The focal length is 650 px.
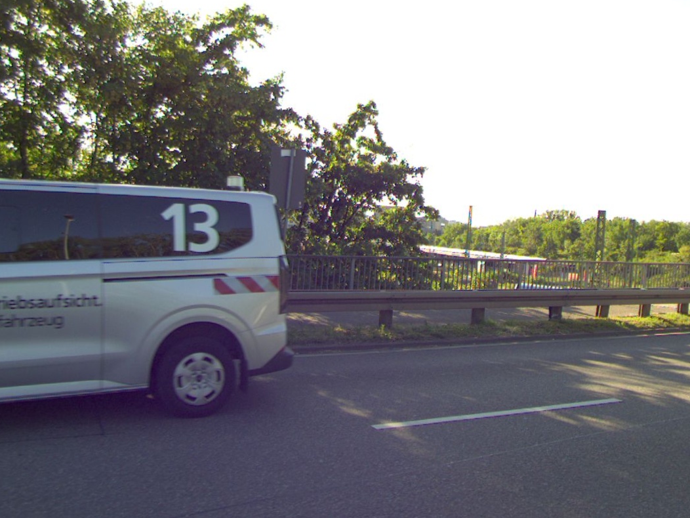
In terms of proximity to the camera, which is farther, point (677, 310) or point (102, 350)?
point (677, 310)

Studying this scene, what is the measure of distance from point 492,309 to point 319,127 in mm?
6184

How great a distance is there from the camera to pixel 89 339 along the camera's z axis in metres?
5.15

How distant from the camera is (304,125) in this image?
53.8 feet

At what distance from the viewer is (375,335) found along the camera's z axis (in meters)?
9.99

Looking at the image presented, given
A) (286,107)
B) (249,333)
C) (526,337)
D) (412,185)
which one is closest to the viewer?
(249,333)

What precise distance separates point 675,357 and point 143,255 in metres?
7.70

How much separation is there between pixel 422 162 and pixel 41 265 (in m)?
12.9

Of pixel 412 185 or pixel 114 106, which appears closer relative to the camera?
pixel 114 106

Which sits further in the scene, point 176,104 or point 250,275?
point 176,104

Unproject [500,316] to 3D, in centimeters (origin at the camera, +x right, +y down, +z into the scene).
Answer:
(284, 102, 1191)

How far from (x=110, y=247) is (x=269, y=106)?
858 cm

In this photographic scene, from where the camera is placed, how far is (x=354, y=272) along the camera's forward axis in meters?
6.28

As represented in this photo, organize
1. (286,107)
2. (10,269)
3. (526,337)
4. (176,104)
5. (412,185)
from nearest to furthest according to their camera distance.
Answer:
(10,269) → (526,337) → (176,104) → (286,107) → (412,185)

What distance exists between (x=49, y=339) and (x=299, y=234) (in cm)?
228

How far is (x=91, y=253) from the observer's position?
514cm

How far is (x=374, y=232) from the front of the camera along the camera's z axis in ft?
55.9

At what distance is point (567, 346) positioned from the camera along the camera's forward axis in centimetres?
1015

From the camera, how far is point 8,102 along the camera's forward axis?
15.6 meters

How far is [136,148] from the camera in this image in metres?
13.1

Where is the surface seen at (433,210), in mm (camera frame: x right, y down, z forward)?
(2662, -1417, 19639)

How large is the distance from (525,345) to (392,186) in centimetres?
715

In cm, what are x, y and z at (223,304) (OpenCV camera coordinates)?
(-106, 38, 559)
